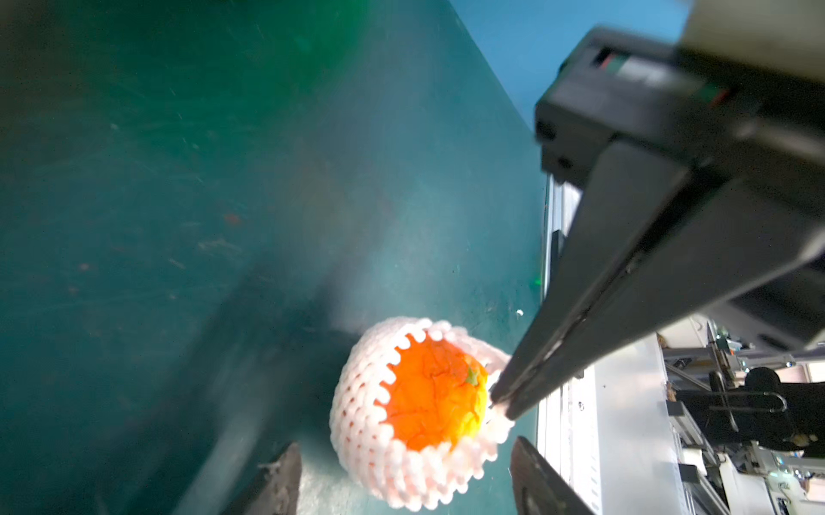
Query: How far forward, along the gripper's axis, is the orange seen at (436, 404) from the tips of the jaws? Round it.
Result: 2 cm
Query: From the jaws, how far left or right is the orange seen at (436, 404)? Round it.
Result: right 1 cm
